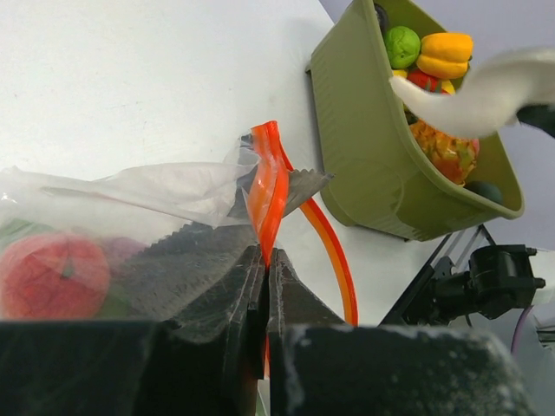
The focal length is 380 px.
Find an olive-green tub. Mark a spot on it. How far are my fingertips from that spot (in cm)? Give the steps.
Where the fingertips would meet: pixel (268, 254), depth ~ 14.9 cm
Olive-green tub: pixel (389, 194), depth ~ 46.0 cm
Ahead = object depth - fingertip depth = 46.0 - 14.9 = 31.1 cm
Right of the fingertips ~ 13.8 cm
Down from the fingertips ~ -3.9 cm
Total distance = sqrt(ahead**2 + right**2 + down**2) = sqrt(31.1**2 + 13.8**2 + (-3.9)**2) = 34.2 cm
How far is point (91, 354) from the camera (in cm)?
3.2
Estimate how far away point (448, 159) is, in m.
0.467
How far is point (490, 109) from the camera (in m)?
0.188
